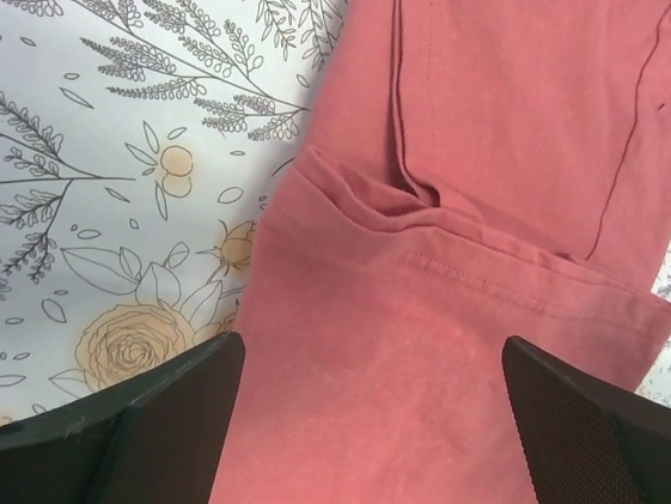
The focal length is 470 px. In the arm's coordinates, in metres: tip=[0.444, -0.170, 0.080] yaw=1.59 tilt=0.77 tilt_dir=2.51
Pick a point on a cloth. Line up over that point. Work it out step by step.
Cloth: at (447, 217)
Going straight down, the gripper lands at: (309, 303)
Error right in the picture ≈ 0.058 m
Error up in the picture ≈ 0.032 m
Picture right, in the arm's axes = (cos(yaw), sin(yaw)) = (cos(1.59), sin(1.59)) = (-0.019, 1.000)
Picture up, in the arm's axes = (-sin(yaw), cos(yaw)) = (-1.000, -0.019)
Move = error right × picture right + error up × picture up = 0.058 × (-0.019, 1.000) + 0.032 × (-1.000, -0.019) = (-0.033, 0.057) m
New position = tip + move = (0.444, -0.170) + (-0.033, 0.057) = (0.411, -0.113) m
Length of the move = √((-0.033)² + 0.057²) = 0.066 m
Lined up before moving (within 0.02 m)? 0.066 ≥ 0.02, so no
